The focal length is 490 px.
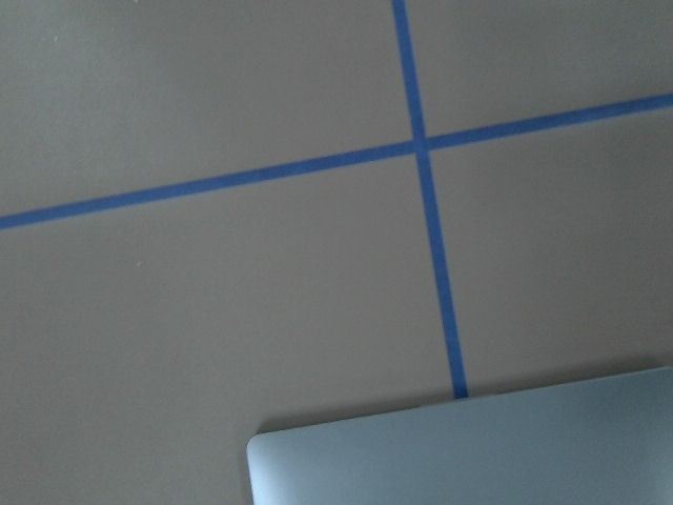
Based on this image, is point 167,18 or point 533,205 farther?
point 167,18

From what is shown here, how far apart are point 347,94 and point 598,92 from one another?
0.604 ft

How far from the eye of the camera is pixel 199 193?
0.37m

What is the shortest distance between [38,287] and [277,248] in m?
0.19

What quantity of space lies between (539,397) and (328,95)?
0.27 meters

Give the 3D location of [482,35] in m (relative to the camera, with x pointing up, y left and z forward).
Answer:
(0.164, -0.108, 0.365)

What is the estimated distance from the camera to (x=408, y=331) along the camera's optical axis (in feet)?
1.17

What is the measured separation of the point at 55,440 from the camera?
14.61 inches

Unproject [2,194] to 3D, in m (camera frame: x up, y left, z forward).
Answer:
(0.048, 0.263, 0.383)

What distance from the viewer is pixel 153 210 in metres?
0.38

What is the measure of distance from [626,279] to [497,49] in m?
0.19

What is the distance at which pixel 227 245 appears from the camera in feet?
1.21

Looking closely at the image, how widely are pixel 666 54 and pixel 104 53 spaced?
0.42 metres

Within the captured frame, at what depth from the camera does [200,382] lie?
36.6 centimetres

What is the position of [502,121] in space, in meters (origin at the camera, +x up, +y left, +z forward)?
(0.099, -0.122, 0.361)

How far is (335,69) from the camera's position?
0.37 metres

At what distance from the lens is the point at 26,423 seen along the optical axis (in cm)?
37.3

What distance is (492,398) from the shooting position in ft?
1.13

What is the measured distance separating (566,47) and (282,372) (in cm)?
31.9
